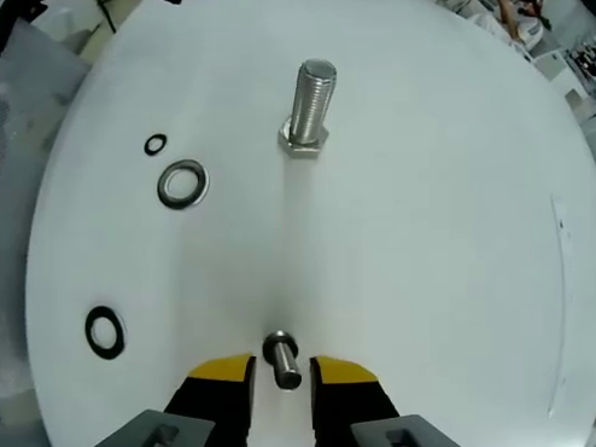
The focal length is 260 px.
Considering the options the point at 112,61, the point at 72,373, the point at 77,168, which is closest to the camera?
the point at 72,373

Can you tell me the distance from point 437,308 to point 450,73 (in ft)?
0.903

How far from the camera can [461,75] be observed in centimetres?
24.0

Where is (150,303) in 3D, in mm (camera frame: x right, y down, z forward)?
(-89, 47, 131)

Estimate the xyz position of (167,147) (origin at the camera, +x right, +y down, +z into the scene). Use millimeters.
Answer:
(-92, -56, 161)

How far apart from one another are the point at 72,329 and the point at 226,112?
0.195 meters

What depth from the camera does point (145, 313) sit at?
5.06 inches

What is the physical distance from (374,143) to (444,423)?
0.736ft

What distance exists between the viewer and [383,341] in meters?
0.142

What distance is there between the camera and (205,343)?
0.129 meters

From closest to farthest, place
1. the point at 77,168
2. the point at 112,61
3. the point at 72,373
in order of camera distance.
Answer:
the point at 72,373 < the point at 77,168 < the point at 112,61

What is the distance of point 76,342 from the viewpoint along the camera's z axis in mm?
113

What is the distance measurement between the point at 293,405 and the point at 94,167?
0.222 meters

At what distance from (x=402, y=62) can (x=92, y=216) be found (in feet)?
1.056

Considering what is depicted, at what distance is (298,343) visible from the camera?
5.34 inches

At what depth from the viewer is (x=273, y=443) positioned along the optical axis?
0.115m

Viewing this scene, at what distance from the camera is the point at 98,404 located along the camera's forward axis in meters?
0.103

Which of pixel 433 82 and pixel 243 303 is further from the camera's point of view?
pixel 433 82

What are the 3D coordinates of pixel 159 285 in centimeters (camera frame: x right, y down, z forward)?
(-8.3, 3.6, 13.5)

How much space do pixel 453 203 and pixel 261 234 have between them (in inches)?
5.89

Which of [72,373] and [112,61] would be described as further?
[112,61]

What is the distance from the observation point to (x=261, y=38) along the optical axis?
0.207 meters

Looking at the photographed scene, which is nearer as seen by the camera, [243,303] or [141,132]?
[243,303]
